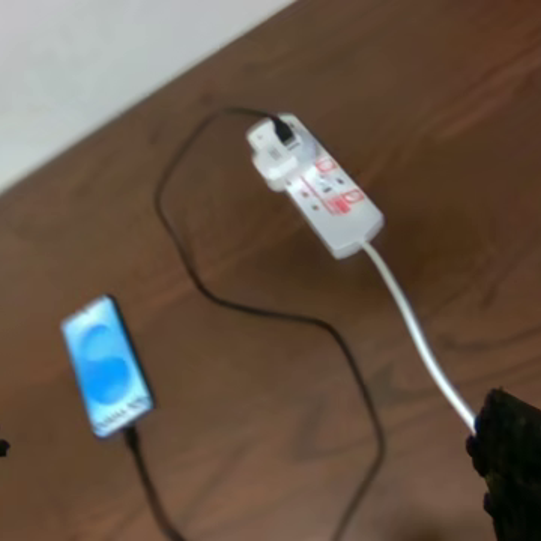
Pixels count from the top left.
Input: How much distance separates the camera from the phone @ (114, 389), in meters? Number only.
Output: 0.541
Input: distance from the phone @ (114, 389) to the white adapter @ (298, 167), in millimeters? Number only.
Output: 319
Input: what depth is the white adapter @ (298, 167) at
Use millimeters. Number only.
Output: 536
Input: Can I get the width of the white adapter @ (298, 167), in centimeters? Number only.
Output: 6.4
